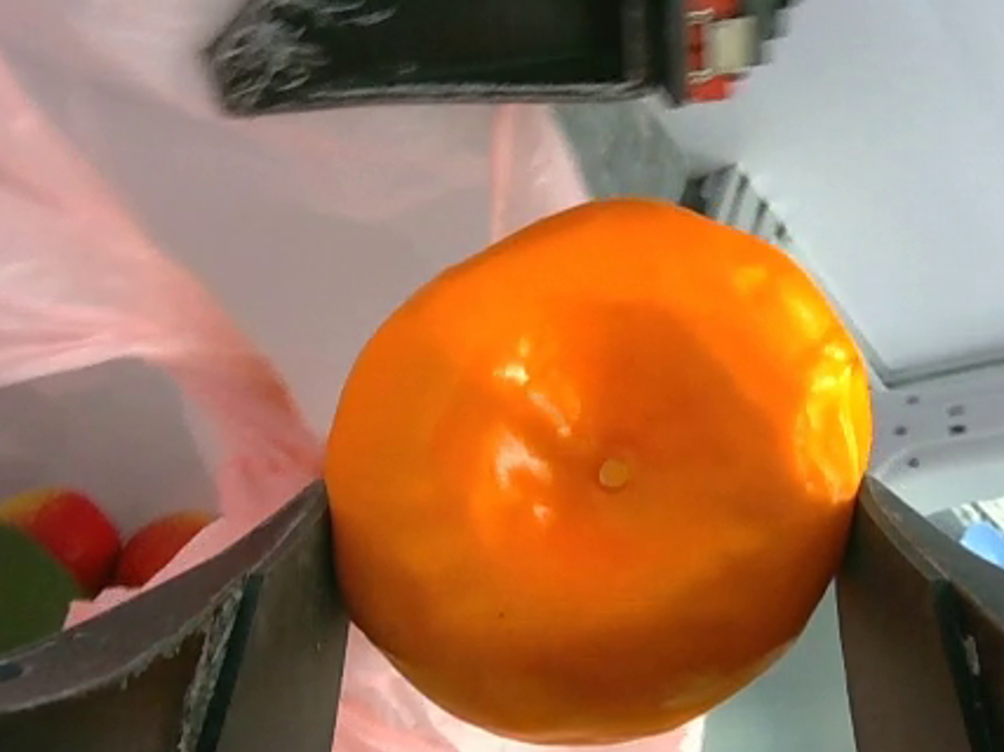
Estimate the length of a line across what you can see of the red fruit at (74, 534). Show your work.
Physical span: about 3.7 cm
Opposite edges: (21, 494), (114, 565)
Span in the image = sqrt((114 - 21)^2 + (565 - 494)^2) = 117 px
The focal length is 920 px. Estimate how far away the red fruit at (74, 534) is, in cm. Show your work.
Depth = focal length * physical span / span in the image = 920 * 3.7 / 117 = 29.1 cm
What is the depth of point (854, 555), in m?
0.13
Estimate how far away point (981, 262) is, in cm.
76.6
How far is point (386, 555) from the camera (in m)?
0.12
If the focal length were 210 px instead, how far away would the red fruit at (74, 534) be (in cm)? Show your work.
Depth = focal length * physical span / span in the image = 210 * 3.7 / 117 = 6.6 cm
